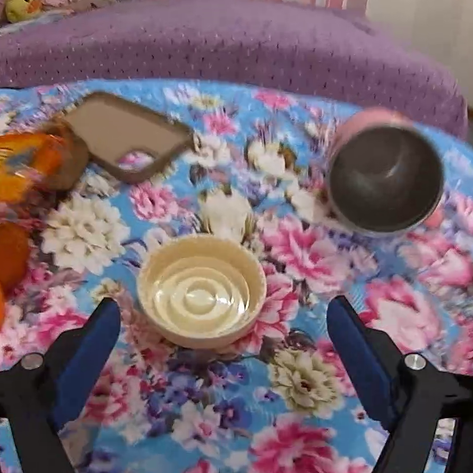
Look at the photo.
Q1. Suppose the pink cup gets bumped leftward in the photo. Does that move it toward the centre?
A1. Yes.

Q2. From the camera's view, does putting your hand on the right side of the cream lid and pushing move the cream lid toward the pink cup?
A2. No.

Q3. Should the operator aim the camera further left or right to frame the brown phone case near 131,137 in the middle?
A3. Left.

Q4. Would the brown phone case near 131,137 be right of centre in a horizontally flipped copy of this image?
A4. Yes.

